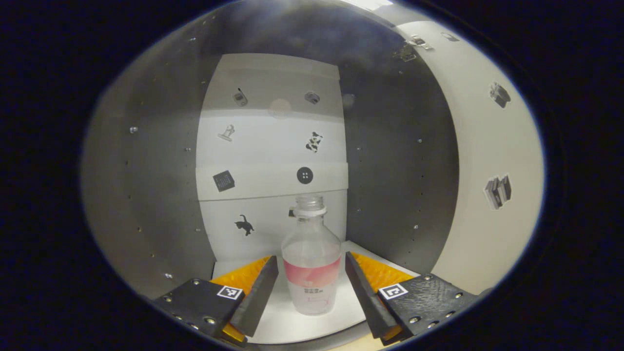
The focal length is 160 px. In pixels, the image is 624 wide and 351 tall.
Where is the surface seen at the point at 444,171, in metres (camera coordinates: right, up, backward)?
(0.198, 0.010, -0.168)

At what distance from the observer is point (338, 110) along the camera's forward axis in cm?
39.0

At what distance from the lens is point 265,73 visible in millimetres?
304

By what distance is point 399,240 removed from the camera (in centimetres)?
24.9

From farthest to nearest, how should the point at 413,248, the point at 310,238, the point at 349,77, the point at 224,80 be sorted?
1. the point at 349,77
2. the point at 224,80
3. the point at 413,248
4. the point at 310,238

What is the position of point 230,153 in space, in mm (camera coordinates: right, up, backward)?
(-166, 57, -284)

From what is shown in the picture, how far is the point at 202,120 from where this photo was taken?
0.828 feet

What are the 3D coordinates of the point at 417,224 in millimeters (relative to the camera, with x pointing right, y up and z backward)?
(184, -92, -215)

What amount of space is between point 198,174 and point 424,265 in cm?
47.7

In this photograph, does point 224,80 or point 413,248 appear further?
point 224,80

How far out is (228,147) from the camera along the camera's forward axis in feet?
0.925

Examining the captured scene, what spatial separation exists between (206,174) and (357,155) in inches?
13.44

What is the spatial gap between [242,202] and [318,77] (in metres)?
0.426

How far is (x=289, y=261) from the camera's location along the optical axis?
0.127 meters

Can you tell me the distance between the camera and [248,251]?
0.305 meters

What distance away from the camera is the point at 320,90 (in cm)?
36.8

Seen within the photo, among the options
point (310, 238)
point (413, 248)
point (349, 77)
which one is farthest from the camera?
point (349, 77)

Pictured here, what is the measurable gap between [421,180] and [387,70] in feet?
0.866

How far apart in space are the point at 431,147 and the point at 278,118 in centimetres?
31.3

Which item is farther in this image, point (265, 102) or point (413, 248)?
point (265, 102)

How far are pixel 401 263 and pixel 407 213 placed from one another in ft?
0.410

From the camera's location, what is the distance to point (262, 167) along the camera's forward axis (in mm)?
312

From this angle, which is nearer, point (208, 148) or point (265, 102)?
point (208, 148)
